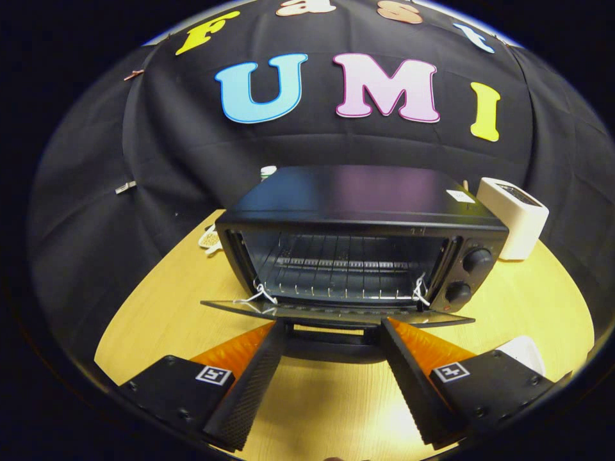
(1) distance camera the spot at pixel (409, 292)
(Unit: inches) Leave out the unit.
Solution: 10.6
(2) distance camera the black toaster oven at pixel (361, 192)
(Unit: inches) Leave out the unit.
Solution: 9.8
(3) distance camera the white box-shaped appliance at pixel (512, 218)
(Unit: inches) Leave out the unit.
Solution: 11.5
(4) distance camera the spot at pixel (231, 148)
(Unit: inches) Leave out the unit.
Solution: 27.5
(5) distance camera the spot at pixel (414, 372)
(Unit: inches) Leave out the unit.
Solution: 2.5
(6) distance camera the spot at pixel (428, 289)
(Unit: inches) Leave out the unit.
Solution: 9.4
